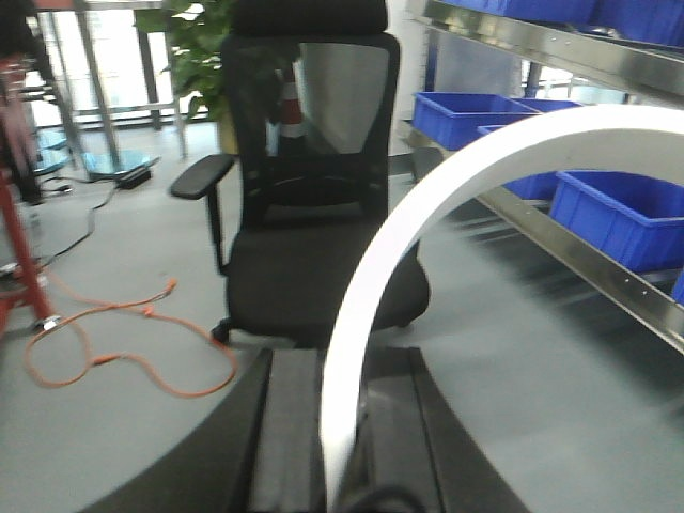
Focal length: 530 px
- which one is more distant the spot at column 109, row 407 or the spot at column 650, row 67
(1) the spot at column 109, row 407 (2) the spot at column 650, row 67
- (1) the spot at column 109, row 407
- Now determine: the spot at column 351, row 173 or the spot at column 506, row 83, which is farther from the camera?
(1) the spot at column 506, row 83 (2) the spot at column 351, row 173
- (1) the spot at column 506, row 83
- Depth reading at the spot at column 277, row 242?
(1) 1.49 m (2) 2.94 m (3) 11.51 m (4) 5.82 m
- (1) 1.49 m
- Depth to the spot at column 215, row 392, please.
(1) 3.23 m (2) 0.75 m (3) 1.55 m
- (3) 1.55 m
- Distance of the spot at column 184, row 230 from the lens?
(1) 10.87 m (2) 2.43 m (3) 5.13 m (4) 22.99 m
- (2) 2.43 m
